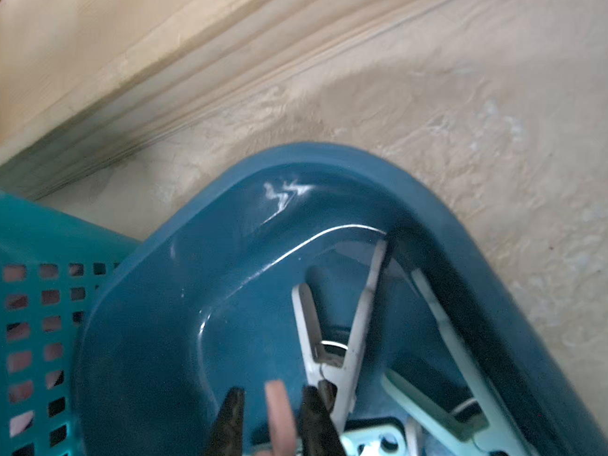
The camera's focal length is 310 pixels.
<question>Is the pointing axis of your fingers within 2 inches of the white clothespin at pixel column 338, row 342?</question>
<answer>yes</answer>
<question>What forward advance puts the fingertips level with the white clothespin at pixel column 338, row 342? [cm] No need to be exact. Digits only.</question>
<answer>5</answer>
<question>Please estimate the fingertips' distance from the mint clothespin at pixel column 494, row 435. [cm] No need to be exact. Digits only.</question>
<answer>7</answer>
